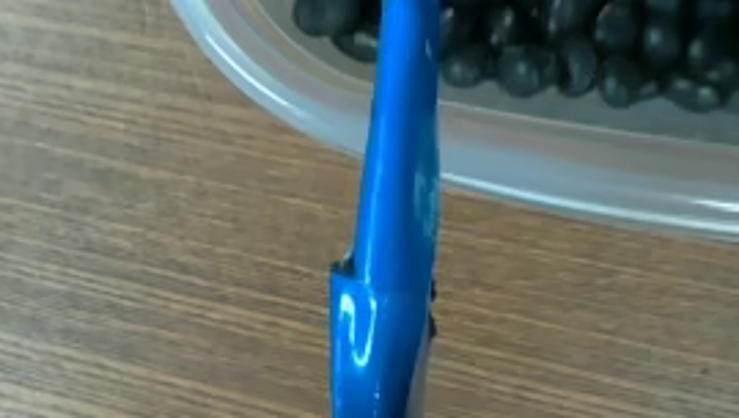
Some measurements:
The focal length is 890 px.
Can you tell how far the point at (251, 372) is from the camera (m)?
0.211 m
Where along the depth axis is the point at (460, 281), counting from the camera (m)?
0.201 m
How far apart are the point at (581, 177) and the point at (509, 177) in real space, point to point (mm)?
10 mm
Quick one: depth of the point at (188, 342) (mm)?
211 mm
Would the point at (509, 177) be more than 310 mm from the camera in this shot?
no
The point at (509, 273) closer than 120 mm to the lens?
no
